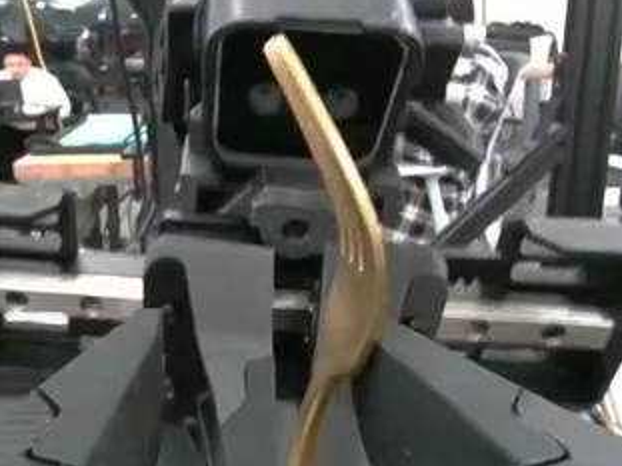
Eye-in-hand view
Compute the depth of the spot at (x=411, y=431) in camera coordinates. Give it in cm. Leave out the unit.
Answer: 8.5
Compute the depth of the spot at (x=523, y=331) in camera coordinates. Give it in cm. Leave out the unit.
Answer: 18.8
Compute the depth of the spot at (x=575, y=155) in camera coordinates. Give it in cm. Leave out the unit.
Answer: 61.7
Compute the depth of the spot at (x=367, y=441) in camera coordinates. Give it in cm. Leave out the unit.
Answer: 10.0
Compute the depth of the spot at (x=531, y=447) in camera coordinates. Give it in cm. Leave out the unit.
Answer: 6.7
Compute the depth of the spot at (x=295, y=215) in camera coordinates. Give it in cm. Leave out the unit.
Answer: 16.6
